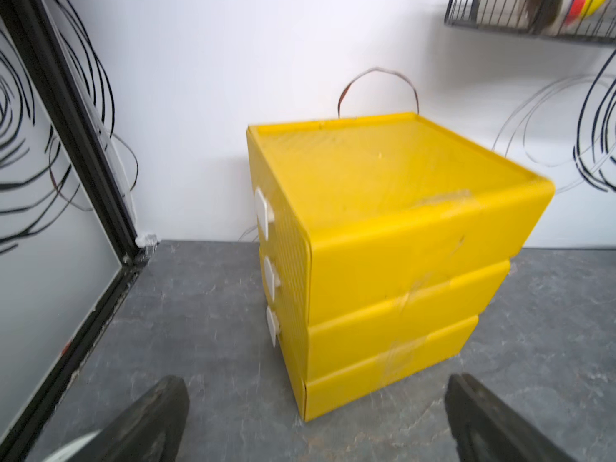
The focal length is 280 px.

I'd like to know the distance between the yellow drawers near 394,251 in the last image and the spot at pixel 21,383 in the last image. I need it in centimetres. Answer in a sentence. The vector from the yellow drawers near 394,251 in the last image to the spot at pixel 21,383 in the last image has a length of 43.9 centimetres.
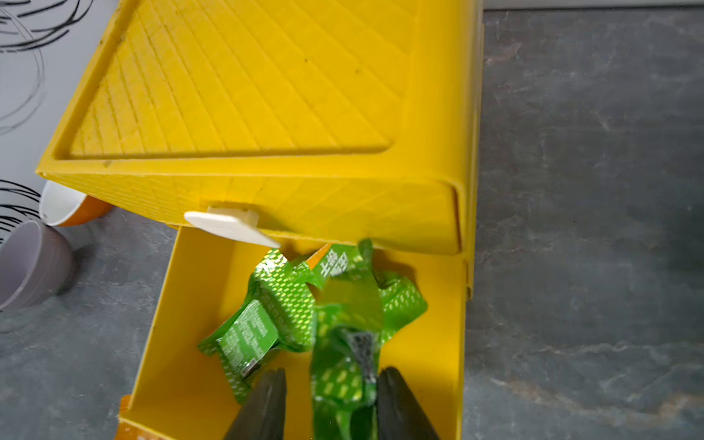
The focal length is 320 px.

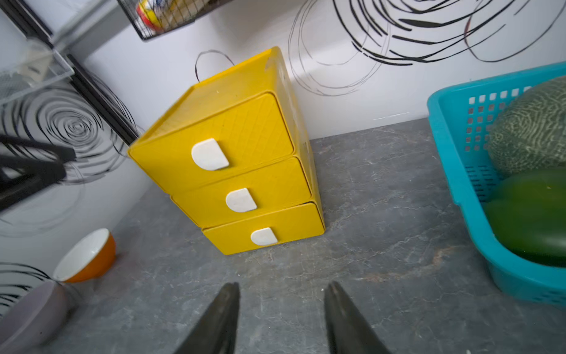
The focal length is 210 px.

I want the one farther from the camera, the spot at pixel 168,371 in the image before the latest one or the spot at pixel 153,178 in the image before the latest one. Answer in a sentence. Seen from the camera, of the spot at pixel 168,371 in the image before the latest one and the spot at pixel 153,178 in the image before the latest one the further one is the spot at pixel 168,371 in the image before the latest one.
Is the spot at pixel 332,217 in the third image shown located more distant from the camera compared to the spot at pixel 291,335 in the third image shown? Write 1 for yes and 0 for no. 1
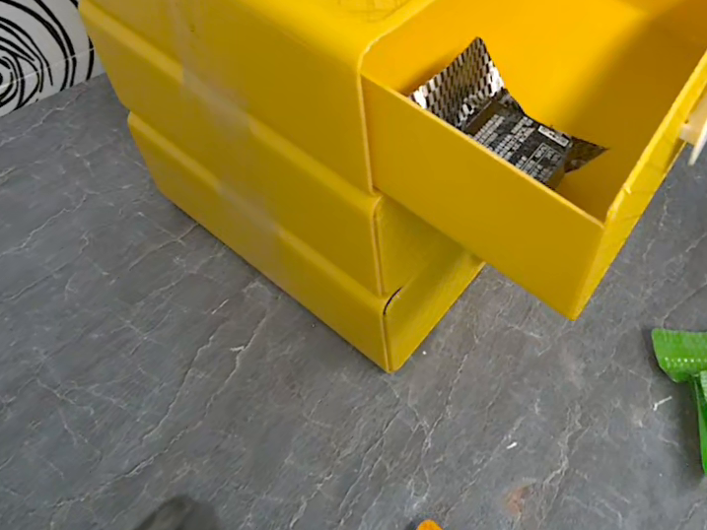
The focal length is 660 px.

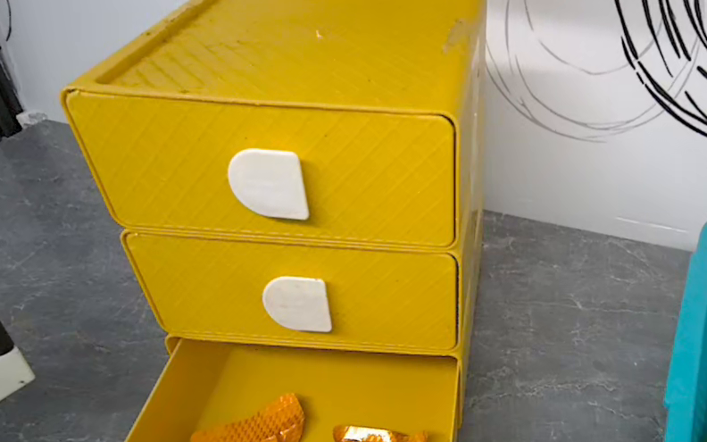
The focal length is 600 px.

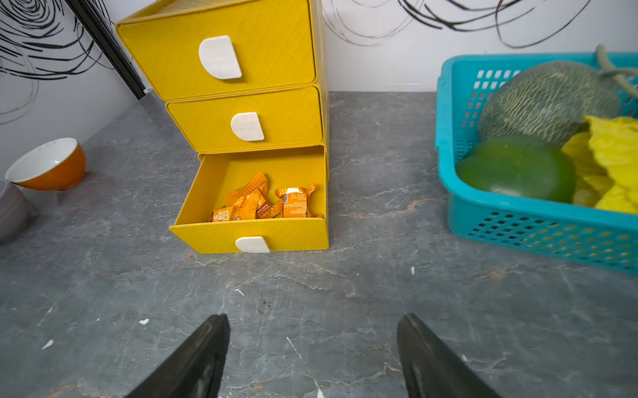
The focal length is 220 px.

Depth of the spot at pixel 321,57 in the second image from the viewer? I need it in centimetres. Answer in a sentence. The distance from the camera to the spot at pixel 321,57 in the second image is 10.0 centimetres.
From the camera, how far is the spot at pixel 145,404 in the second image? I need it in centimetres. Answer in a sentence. The z-distance from the camera to the spot at pixel 145,404 in the second image is 19.4 centimetres.
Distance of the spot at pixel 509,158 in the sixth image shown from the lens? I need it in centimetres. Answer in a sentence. The distance between the camera and the spot at pixel 509,158 in the sixth image shown comes out to 21.5 centimetres.
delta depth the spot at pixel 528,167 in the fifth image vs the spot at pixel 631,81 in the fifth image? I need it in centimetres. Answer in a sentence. The difference in camera distance, the spot at pixel 528,167 in the fifth image minus the spot at pixel 631,81 in the fifth image, is 8.2 centimetres.
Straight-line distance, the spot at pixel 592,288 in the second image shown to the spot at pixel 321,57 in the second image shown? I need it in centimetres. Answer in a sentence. The distance of the spot at pixel 592,288 in the second image shown from the spot at pixel 321,57 in the second image shown is about 25.3 centimetres.
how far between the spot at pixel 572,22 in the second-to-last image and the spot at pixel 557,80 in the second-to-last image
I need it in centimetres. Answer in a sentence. The spot at pixel 572,22 in the second-to-last image and the spot at pixel 557,80 in the second-to-last image sit about 5.0 centimetres from each other.
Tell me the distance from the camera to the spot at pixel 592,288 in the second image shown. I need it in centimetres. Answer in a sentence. In camera coordinates, the spot at pixel 592,288 in the second image shown has a depth of 24.8 centimetres.
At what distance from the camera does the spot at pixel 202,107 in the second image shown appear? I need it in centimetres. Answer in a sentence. Along the camera's viewing axis, the spot at pixel 202,107 in the second image shown is 11.5 centimetres out.
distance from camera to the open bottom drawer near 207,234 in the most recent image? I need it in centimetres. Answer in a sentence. From where the picture was taken, the open bottom drawer near 207,234 in the most recent image is about 26.7 centimetres away.
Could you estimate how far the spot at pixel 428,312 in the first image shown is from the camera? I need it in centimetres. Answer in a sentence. From where the picture was taken, the spot at pixel 428,312 in the first image shown is about 24.2 centimetres away.
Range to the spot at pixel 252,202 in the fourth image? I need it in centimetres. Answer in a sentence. Along the camera's viewing axis, the spot at pixel 252,202 in the fourth image is 36.2 centimetres out.
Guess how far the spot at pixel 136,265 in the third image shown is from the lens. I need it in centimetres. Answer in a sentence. Measured from the camera, the spot at pixel 136,265 in the third image shown is 44.1 centimetres away.
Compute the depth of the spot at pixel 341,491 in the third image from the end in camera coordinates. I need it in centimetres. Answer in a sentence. The camera sees the spot at pixel 341,491 in the third image from the end at a depth of 37.4 centimetres.
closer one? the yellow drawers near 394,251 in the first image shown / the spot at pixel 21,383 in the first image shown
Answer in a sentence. Between the yellow drawers near 394,251 in the first image shown and the spot at pixel 21,383 in the first image shown, the one that comes first in depth is the yellow drawers near 394,251 in the first image shown.
